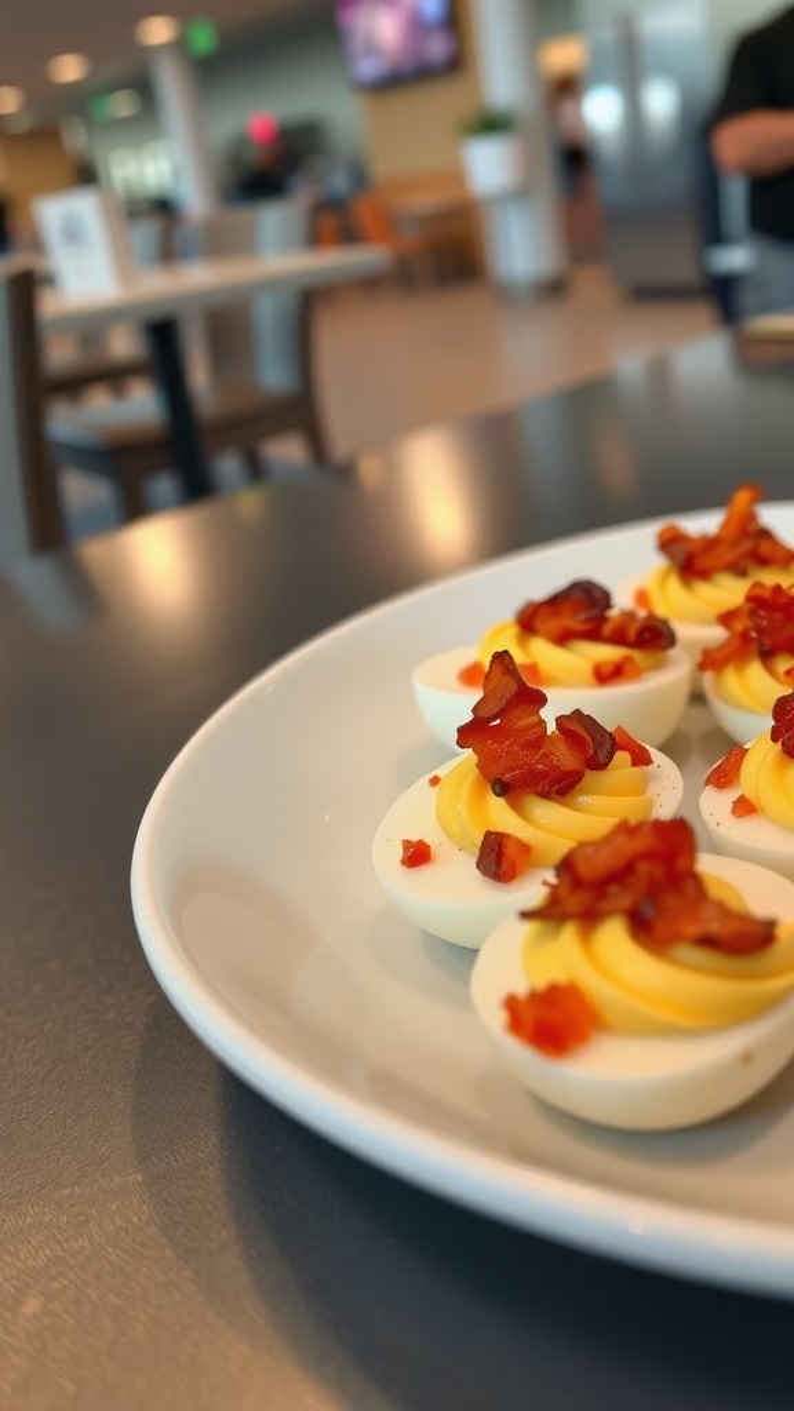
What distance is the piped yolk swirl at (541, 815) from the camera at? It's about 31.1 centimeters away.
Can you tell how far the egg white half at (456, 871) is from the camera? Roughly 30.4 centimeters.
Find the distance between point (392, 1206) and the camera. It's roughly 25.9 centimeters from the lens.
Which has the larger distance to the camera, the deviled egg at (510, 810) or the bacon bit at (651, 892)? The deviled egg is further away.
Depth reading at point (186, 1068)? That's 29.5 centimeters.
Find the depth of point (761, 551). That's 41.2 centimeters.
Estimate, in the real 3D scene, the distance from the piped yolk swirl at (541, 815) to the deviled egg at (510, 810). Straight line: 0.6 centimeters.
